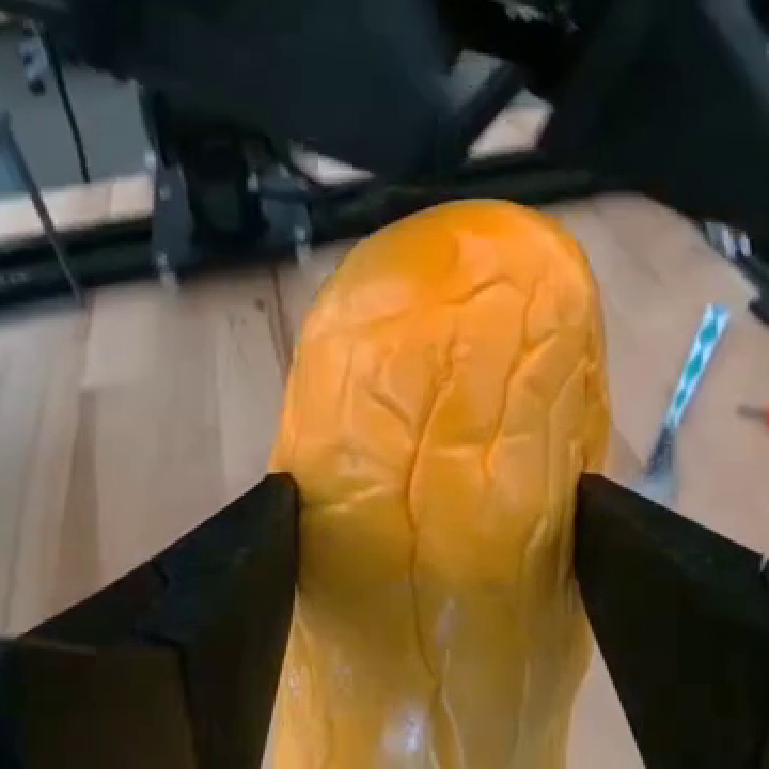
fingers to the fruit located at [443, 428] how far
0.8 inches in a straight line.
